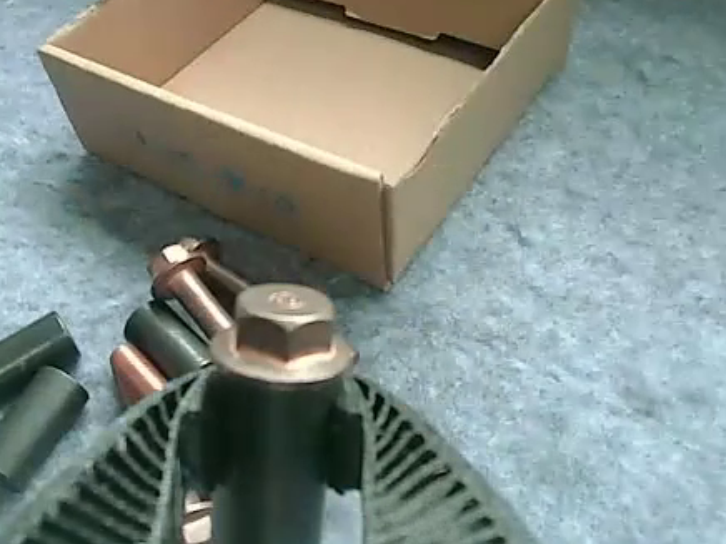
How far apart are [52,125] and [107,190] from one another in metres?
0.055

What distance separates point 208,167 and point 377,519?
18.8cm

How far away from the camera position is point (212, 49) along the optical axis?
1.139 feet

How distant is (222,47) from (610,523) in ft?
0.851

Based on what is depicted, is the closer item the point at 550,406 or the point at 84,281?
the point at 550,406

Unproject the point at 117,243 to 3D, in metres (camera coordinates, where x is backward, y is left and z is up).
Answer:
(-0.277, 0.092, 0.011)

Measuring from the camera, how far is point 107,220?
0.934ft

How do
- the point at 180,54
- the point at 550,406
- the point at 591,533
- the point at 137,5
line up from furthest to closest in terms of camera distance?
the point at 180,54 > the point at 137,5 > the point at 550,406 > the point at 591,533

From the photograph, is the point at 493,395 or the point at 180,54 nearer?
the point at 493,395

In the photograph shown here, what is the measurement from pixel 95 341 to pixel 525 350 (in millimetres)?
141

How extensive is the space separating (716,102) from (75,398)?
26.3 cm

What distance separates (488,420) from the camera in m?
0.224

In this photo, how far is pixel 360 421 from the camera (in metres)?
0.111

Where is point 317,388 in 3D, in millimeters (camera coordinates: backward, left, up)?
(-109, 7, -17)

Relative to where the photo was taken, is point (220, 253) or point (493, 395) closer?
point (493, 395)

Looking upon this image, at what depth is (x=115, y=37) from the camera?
0.977 ft

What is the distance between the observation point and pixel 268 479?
112mm

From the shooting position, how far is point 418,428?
110 millimetres

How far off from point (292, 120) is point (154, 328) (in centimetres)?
11.8

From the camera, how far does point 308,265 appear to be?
26.4 centimetres

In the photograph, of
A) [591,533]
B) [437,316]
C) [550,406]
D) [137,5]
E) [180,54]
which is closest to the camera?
[591,533]

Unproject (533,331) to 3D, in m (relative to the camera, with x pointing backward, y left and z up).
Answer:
(-0.242, -0.054, -0.019)

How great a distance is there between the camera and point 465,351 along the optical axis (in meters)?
0.239
